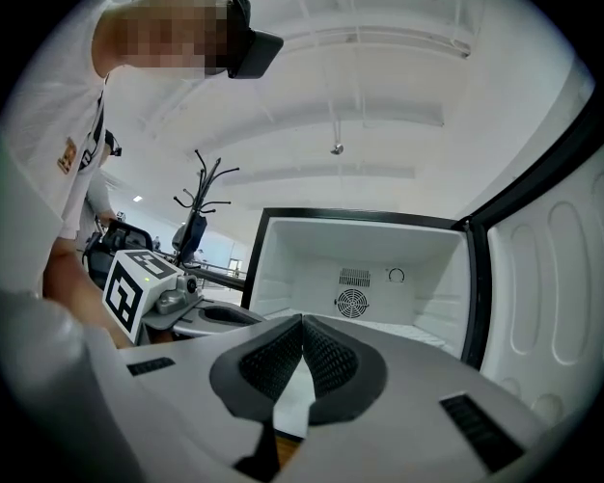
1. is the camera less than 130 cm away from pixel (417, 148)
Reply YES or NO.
NO
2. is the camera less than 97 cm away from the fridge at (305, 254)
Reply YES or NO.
YES
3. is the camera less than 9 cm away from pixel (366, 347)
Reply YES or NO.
YES
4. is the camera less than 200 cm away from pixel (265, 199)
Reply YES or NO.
NO
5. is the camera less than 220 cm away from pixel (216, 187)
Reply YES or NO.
NO
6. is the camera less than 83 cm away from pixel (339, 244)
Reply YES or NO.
YES
